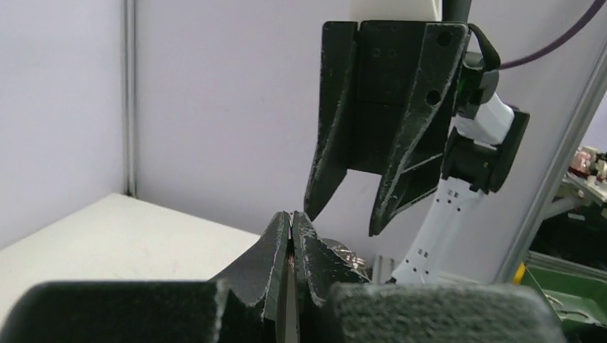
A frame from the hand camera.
Of the point at (347, 185) and the point at (378, 157), the lower depth value goes to the point at (378, 157).
From where the picture was taken, the point at (64, 203) is about eighty-four centimetres away.
Judging by eye, the point at (66, 111) is seventy-nine centimetres from the camera.
The estimated distance from the point at (357, 297) to the point at (378, 157) is twenty-three centimetres.
Seen from the camera, the point at (357, 297) lies at a depth of three centimetres.
From where the picture was taken, the point at (580, 285) is about eighty-eight centimetres away.
